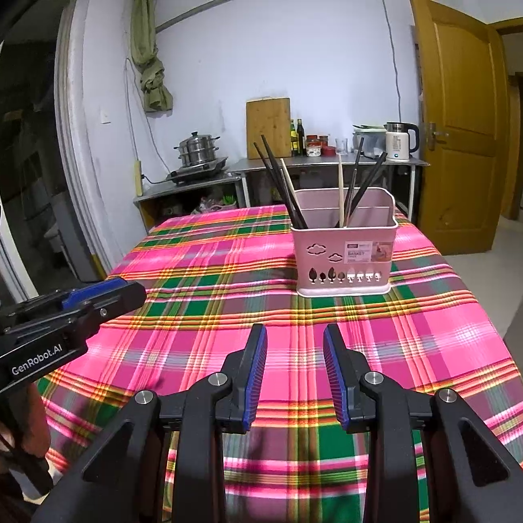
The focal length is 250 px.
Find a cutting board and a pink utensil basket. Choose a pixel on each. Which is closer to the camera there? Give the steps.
Cutting board: at (266, 117), depth ≈ 147.4 cm
Pink utensil basket: at (349, 260), depth ≈ 34.2 cm
Depths: 34.2 < 147.4
Answer: pink utensil basket
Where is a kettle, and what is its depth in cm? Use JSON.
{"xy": [398, 142], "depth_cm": 117.7}
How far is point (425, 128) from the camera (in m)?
1.198
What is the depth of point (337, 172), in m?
1.628
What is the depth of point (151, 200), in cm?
144.8
